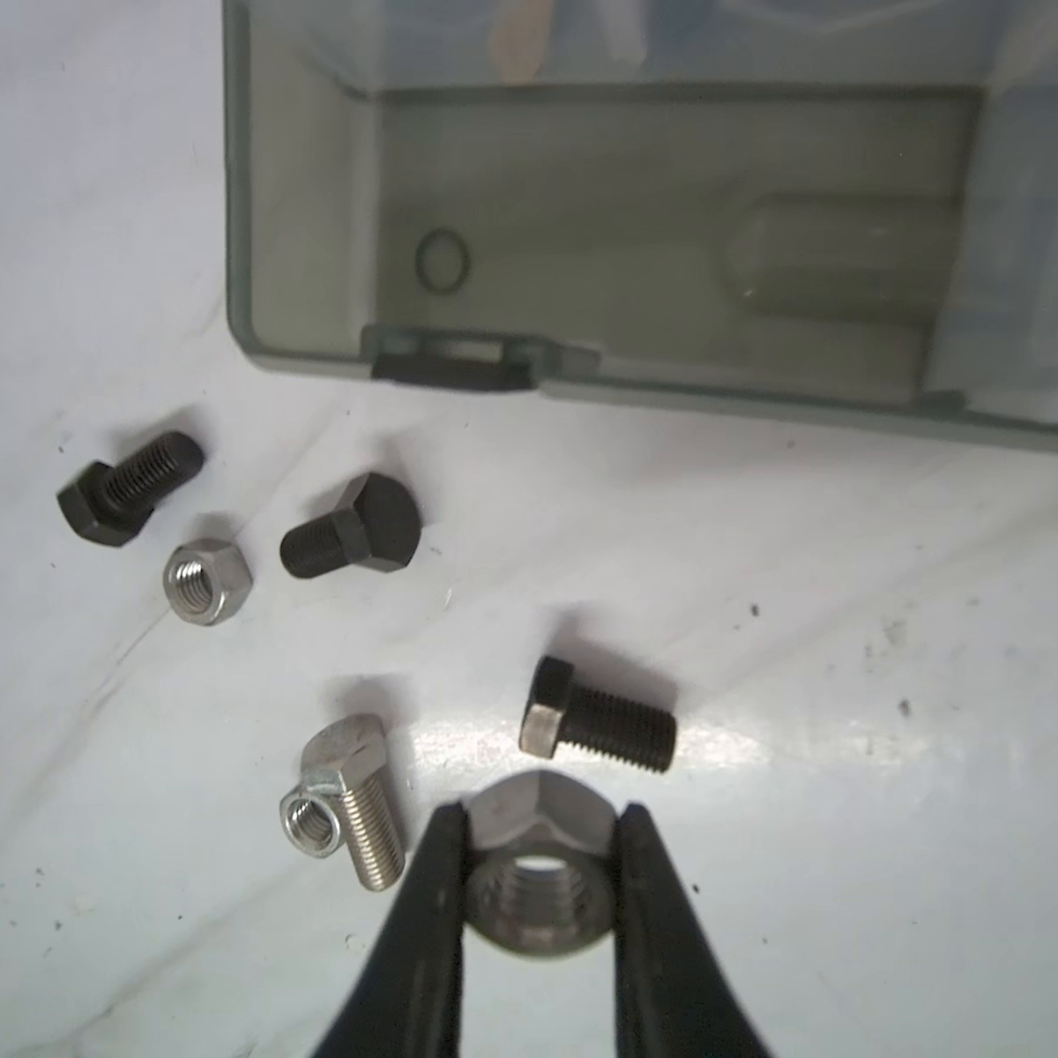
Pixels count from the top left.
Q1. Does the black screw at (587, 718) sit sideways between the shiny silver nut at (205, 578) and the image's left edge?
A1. no

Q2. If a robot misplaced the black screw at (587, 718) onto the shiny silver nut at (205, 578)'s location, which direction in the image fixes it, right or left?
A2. right

